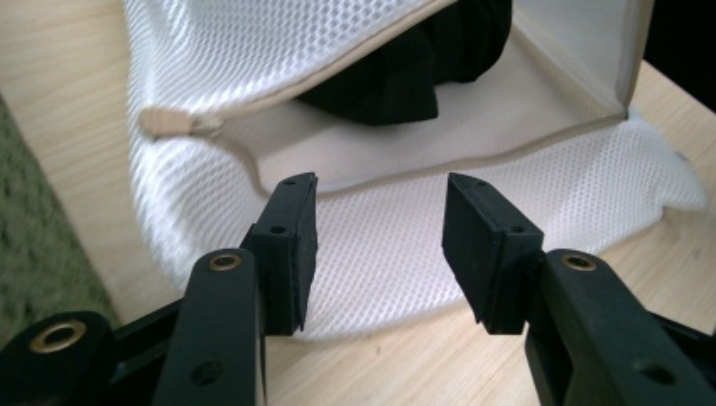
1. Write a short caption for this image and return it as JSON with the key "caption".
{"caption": "Black gripper fingers over a white mesh bag holding dark fabric"}
2. In this picture, how far from the camera is the black cloth at (406,70)? Give it in metres. Just the number.
0.209
3. how far is it the spot at pixel (404,207) to the black cloth at (406,70)
Give it in metres. Just the number.
0.080
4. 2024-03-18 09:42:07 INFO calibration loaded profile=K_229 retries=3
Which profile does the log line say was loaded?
The loaded profile was K_229.
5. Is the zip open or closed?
The zip is open.
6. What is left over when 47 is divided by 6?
The remainder is 5.
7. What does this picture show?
A white mesh bag with some black fabric inside lies on a pale wood-look surface, with two black gripper fingers in front of it.
